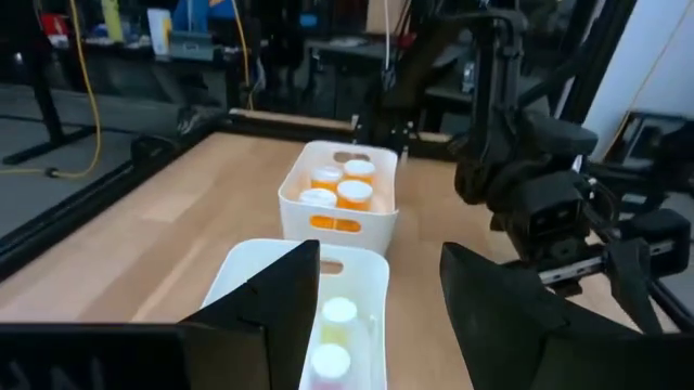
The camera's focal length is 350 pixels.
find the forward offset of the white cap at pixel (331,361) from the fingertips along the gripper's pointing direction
Close to 0.108 metres.
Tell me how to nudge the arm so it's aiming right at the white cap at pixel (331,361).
About 0.025 metres to the left and 0.149 metres down.
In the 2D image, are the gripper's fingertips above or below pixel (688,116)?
The gripper's fingertips appear below pixel (688,116) in the 2D image.
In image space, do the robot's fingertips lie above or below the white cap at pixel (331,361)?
In the picture, the robot's fingertips are above the white cap at pixel (331,361).
